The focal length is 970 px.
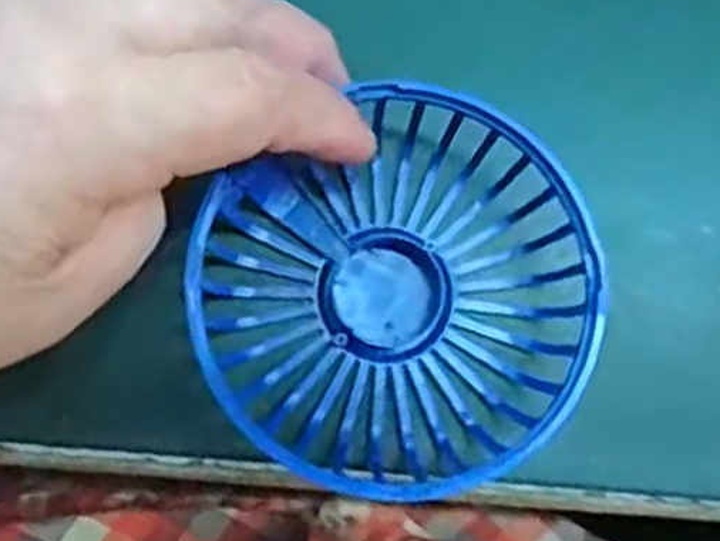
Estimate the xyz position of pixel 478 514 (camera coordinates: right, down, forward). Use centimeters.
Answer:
(4.4, 9.2, 38.4)

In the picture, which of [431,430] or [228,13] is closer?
[228,13]

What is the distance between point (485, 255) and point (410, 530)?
160 millimetres

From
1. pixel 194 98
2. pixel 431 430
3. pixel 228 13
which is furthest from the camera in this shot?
pixel 431 430

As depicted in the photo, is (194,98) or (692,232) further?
(692,232)

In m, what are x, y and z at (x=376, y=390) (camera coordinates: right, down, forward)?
(0.004, 0.029, 0.241)

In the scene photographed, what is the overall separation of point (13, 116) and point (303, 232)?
0.10m

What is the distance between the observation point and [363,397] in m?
0.24

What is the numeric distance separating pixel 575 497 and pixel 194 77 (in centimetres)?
14.1

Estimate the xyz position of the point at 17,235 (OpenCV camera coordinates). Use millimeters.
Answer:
(-59, -6, 162)

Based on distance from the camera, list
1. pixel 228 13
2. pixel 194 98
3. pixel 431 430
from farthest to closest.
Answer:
pixel 431 430 → pixel 228 13 → pixel 194 98

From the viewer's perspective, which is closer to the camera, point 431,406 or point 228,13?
point 228,13

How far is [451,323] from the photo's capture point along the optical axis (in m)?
0.24

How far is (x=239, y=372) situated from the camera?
0.24 m

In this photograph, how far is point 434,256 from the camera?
0.25 meters

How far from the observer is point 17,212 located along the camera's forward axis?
16.1 centimetres

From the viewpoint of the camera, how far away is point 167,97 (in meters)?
0.17

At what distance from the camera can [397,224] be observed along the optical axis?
24.6cm

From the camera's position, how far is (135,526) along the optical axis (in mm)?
321

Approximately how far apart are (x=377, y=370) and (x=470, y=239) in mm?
40

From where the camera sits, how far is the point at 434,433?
0.24 metres

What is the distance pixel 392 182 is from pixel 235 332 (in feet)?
0.18
